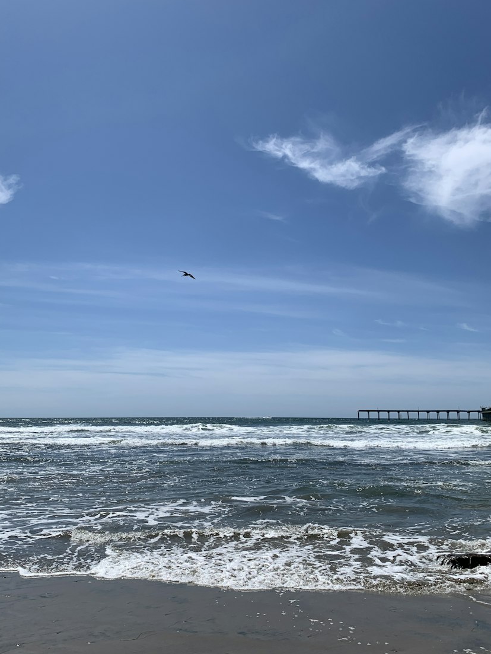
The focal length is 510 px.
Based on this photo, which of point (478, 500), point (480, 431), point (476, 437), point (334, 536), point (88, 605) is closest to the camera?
point (88, 605)

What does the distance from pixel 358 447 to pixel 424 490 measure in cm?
1865

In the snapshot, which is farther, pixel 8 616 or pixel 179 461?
pixel 179 461

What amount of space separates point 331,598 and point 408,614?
0.86m

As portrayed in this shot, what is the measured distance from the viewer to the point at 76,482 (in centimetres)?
1578

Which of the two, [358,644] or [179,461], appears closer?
[358,644]

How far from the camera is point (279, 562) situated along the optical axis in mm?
7180

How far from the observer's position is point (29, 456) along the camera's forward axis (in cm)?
2572

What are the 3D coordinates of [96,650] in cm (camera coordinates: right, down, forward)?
(-129, 281, 446)

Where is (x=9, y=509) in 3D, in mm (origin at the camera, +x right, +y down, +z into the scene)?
(-5254, 4065, 11218)

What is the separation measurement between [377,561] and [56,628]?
4402mm

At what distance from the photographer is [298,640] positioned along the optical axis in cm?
470

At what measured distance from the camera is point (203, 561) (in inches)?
289

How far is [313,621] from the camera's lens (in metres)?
5.16

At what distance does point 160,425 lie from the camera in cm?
7230

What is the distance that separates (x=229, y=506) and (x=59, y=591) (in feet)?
19.2

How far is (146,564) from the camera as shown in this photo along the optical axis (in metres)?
7.16

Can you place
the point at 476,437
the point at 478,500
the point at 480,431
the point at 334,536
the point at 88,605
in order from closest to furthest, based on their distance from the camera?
the point at 88,605 < the point at 334,536 < the point at 478,500 < the point at 476,437 < the point at 480,431

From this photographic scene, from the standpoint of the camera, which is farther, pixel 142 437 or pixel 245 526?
pixel 142 437

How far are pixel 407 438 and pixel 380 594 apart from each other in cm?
3720

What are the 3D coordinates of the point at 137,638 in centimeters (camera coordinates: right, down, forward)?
(-99, 286, 473)

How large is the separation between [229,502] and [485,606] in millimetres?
7090

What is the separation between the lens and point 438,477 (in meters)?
16.6
